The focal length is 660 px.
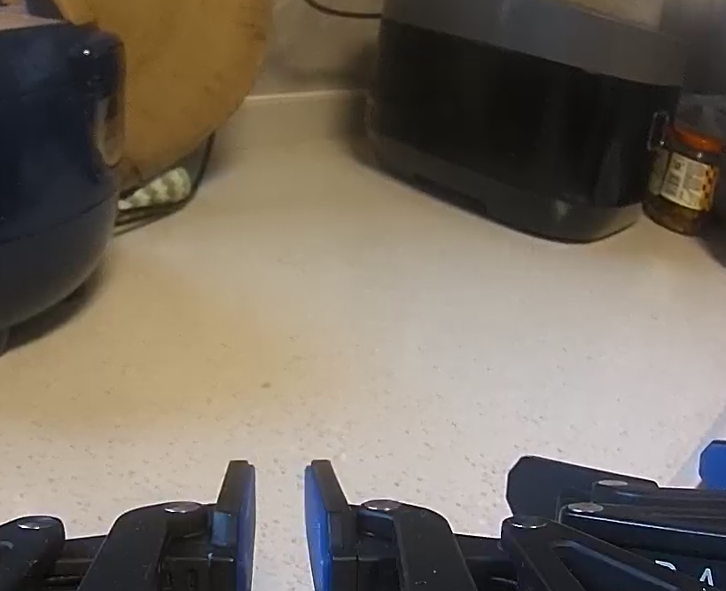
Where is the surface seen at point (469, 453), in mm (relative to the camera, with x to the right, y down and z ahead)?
(57, 82, 341)

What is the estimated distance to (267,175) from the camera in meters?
0.675

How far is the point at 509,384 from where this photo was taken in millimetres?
402

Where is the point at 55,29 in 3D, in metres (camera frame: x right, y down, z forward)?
(-0.150, -0.136, 0.288)

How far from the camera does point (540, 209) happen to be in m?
0.616

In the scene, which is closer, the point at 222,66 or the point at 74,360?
the point at 74,360

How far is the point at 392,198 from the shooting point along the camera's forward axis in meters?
0.662

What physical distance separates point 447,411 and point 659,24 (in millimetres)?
647

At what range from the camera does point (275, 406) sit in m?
0.351

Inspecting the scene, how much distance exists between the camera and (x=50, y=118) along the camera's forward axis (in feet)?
0.963

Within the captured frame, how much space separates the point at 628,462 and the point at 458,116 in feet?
1.275

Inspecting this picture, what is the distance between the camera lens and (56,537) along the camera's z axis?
0.083 meters

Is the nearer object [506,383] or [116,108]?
[116,108]

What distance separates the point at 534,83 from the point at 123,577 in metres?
0.581

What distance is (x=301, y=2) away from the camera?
0.740 m

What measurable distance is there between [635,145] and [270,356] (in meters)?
0.420

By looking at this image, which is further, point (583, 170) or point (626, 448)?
point (583, 170)

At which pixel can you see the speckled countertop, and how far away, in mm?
(360, 334), 428 mm
